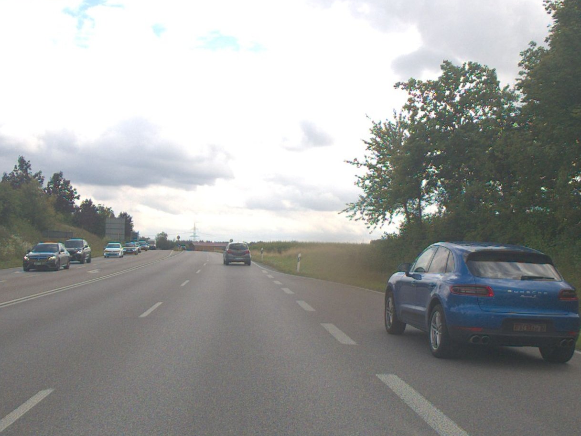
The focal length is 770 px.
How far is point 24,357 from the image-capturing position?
32.6ft

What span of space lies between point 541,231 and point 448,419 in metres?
23.5

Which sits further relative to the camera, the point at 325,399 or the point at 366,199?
the point at 366,199

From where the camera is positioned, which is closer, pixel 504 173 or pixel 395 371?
pixel 395 371

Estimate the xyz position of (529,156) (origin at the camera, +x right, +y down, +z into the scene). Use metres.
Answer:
(9.24, -2.25, 30.44)

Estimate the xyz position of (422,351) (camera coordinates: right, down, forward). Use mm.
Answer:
(1940, 1874, 11410)

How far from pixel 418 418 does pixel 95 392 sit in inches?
126

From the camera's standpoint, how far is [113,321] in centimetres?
1461

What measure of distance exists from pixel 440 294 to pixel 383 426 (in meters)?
4.95

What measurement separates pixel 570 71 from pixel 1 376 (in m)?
20.1

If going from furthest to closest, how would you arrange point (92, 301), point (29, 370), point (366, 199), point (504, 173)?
point (366, 199) → point (504, 173) → point (92, 301) → point (29, 370)

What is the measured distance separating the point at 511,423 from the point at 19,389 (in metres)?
4.85

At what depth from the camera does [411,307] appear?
500 inches

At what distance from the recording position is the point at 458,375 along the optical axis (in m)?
9.33

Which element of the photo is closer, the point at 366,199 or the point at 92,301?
the point at 92,301

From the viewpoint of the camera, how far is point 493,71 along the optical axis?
3447cm

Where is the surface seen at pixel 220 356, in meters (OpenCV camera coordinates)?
(-0.94, 1.78, 10.35)

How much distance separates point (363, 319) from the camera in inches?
639

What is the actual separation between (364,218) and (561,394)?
3495cm

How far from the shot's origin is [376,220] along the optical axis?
44122 mm

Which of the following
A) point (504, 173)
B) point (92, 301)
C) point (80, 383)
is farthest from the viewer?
point (504, 173)

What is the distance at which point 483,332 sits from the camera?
9.78 m

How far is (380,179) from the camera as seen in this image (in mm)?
43282
